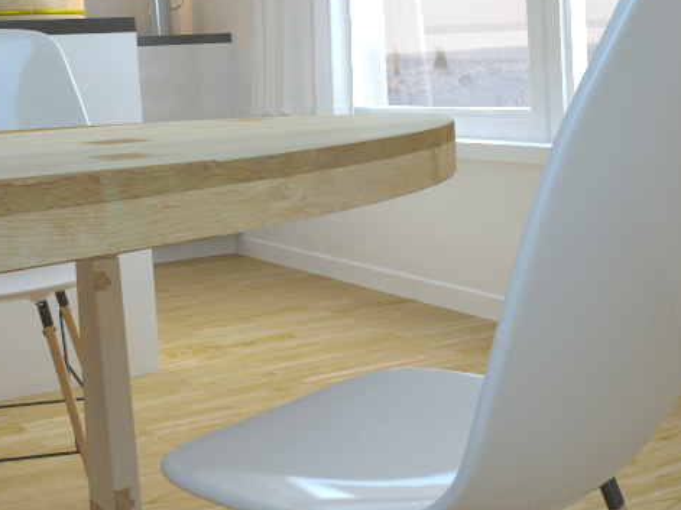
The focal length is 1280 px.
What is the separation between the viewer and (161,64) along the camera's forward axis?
208 inches

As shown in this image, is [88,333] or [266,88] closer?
[88,333]

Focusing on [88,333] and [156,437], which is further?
[156,437]

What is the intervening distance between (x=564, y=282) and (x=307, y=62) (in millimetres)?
3758

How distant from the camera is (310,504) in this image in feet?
3.31

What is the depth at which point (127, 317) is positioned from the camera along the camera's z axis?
136 inches

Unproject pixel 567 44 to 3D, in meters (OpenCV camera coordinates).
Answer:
(0.64, -0.59, 3.52)

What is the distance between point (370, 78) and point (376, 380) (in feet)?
10.9

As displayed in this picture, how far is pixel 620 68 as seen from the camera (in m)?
0.82

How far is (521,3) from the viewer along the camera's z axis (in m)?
3.72

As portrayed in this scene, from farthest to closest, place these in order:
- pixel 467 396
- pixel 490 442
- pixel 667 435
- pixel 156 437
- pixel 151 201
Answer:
1. pixel 156 437
2. pixel 667 435
3. pixel 467 396
4. pixel 151 201
5. pixel 490 442

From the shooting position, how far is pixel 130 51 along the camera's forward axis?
337 cm

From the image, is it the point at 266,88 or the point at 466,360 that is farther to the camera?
the point at 266,88

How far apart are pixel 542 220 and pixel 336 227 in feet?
12.9

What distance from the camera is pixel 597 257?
874mm

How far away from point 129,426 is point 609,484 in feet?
2.17

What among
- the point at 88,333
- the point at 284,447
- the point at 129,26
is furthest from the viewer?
the point at 129,26

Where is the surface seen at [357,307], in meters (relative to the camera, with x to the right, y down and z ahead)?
(0.06, 0.17, 4.23)

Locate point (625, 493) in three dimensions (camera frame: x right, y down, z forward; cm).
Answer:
(52, 43, 232)

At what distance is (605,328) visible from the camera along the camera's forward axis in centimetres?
91

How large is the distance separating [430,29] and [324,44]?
0.46 metres

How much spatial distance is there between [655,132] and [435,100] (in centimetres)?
336

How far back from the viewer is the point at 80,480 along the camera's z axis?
103 inches
